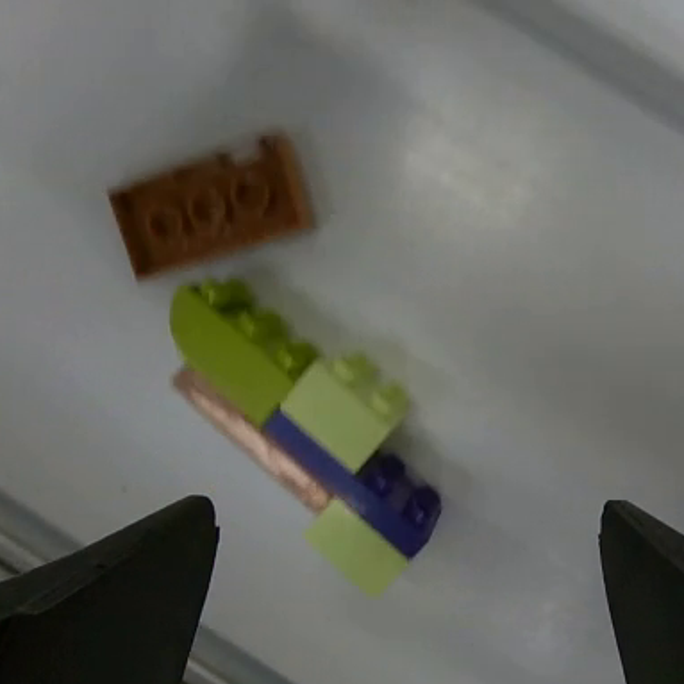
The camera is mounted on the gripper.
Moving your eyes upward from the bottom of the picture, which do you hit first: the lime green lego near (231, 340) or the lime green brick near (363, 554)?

the lime green brick

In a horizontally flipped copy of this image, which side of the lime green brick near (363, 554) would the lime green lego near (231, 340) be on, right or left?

right

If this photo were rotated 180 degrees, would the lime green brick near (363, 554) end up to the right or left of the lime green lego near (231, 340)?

left

